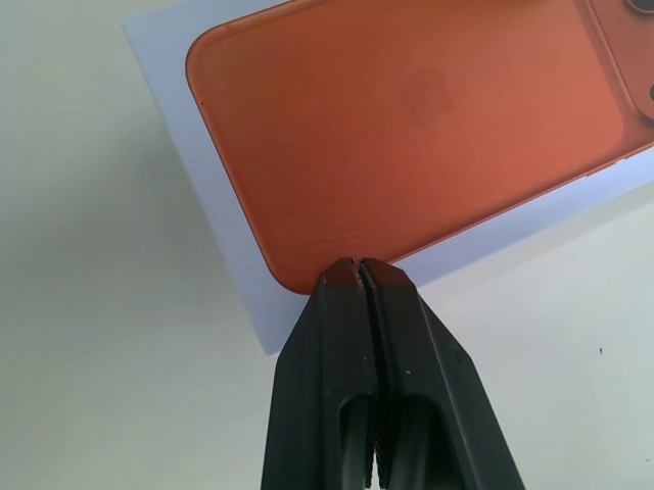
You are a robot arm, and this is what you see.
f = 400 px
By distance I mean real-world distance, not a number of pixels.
- distance the spot at pixel 238,146 to the spot at pixel 427,238: 5.5 centimeters
- the spot at pixel 479,61 distance from lens: 11.4 centimeters
- camera range to the spot at pixel 302,43: 10.8 centimeters
- distance from camera to the spot at pixel 427,238: 10.7 centimeters
- range to the spot at pixel 439,22: 11.3 centimeters
- lens-to-spot at pixel 172,77 distance: 9.9 centimeters
